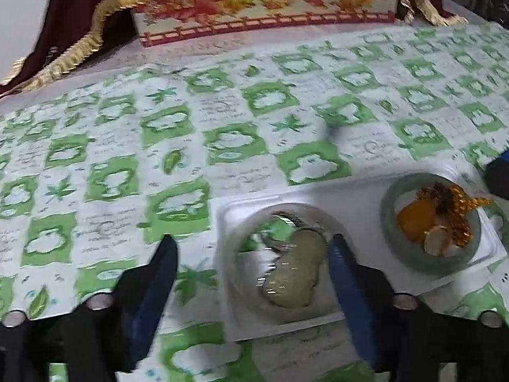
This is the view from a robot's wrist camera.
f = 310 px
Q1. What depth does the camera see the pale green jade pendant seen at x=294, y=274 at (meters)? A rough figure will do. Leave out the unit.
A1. 0.15

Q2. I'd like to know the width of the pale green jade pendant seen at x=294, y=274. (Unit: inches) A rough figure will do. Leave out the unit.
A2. 1

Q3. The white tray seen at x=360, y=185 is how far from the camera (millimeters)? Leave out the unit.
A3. 193

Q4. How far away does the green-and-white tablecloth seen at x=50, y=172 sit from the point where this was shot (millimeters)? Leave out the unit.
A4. 222

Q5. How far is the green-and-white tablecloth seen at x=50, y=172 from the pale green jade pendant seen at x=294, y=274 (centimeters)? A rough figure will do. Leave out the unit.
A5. 21

